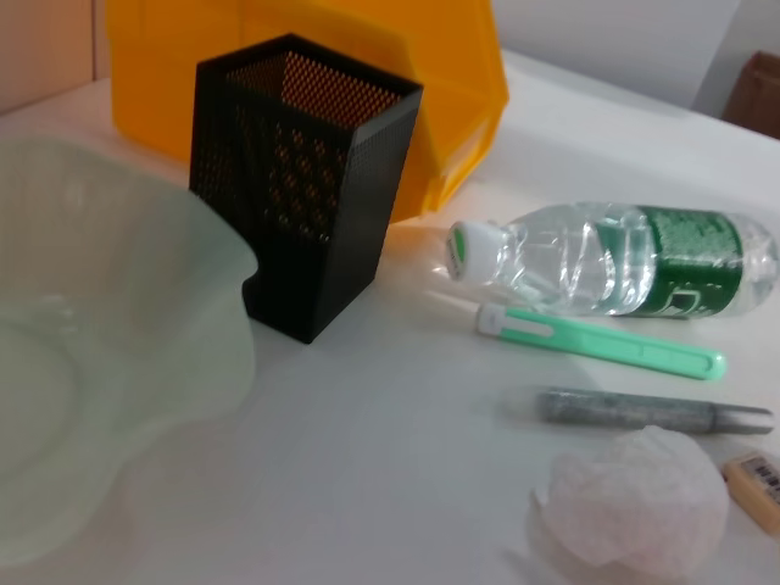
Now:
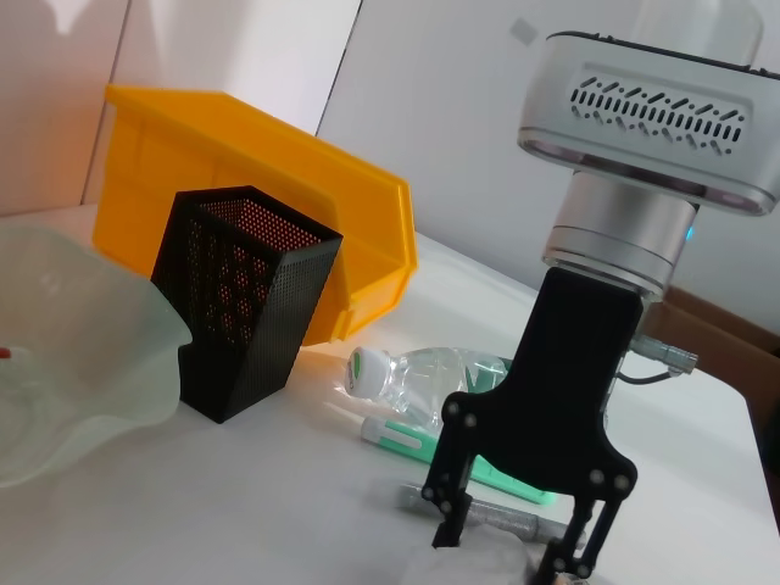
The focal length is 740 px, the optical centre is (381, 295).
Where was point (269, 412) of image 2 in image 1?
[364, 317]
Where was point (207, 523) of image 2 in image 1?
[319, 486]
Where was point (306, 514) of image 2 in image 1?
[434, 450]
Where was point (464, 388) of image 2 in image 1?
[599, 254]
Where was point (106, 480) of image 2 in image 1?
[188, 451]
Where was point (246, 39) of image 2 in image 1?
out of view
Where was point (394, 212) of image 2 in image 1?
[472, 30]
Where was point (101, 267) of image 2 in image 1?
[127, 175]
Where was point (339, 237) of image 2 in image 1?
[418, 88]
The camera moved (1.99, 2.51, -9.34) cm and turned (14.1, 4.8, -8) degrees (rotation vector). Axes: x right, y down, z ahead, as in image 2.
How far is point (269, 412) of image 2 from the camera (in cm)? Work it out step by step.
Match in image 1: (364, 317)
Lens distortion: small
Without the rotation = (364, 317) rotated by (-14.1, -4.8, 8) degrees = (284, 497)
Disparity in y = 497 - 412 = 85 px
Pixels from centre = 497 - 295 = 202 px
Depth = (focal length × move down - pixels from centre × move ahead) / disparity = (740 × 2.51 - 202 × (-9.34)) / 85 = (1857.4 - (-1886.68)) / 85 = 3744.08 / 85 = 44.0 cm
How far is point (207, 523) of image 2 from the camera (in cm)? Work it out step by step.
Match in image 1: (319, 486)
Lens distortion: small
Without the rotation = (319, 486) rotated by (-14.1, -4.8, 8) degrees = (203, 685)
Disparity in y = 685 - 523 = 162 px
Pixels from centre = 685 - 295 = 390 px
Depth = (focal length × move down - pixels from centre × move ahead) / disparity = (740 × 2.51 - 390 × (-9.34)) / 162 = (1857.4 - (-3642.6)) / 162 = 5500 / 162 = 34.0 cm
